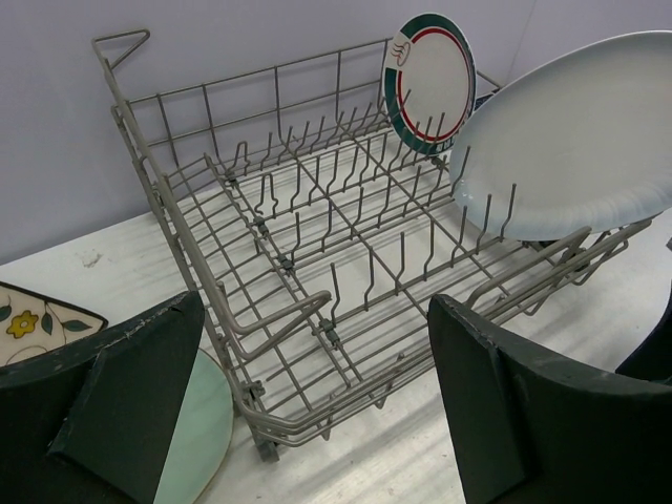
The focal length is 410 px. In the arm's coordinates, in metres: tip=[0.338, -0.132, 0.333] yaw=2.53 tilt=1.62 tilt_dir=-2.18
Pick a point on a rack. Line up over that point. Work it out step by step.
Rack: pixel (316, 233)
Spot straight below the gripper: (313, 499)
Offset right in the picture ≈ -0.005 m
Offset up in the picture ≈ 0.331 m
Picture right, in the arm's axes = (cos(yaw), sin(yaw)) = (cos(2.53), sin(2.53)) = (-0.819, 0.574)
Picture up, in the arm's axes = (-sin(yaw), cos(yaw)) = (-0.574, -0.819)
Move = offset right * picture right + offset up * picture up = -0.005 * (-0.819, 0.574) + 0.331 * (-0.574, -0.819) = (-0.186, -0.274) m
New position = tip + move = (0.338, -0.132) + (-0.186, -0.274) = (0.152, -0.406) m
Distance to move = sqrt((-0.186)^2 + (-0.274)^2) = 0.331 m
Lined up before moving (within 0.02 m)? 0.331 >= 0.02, so no
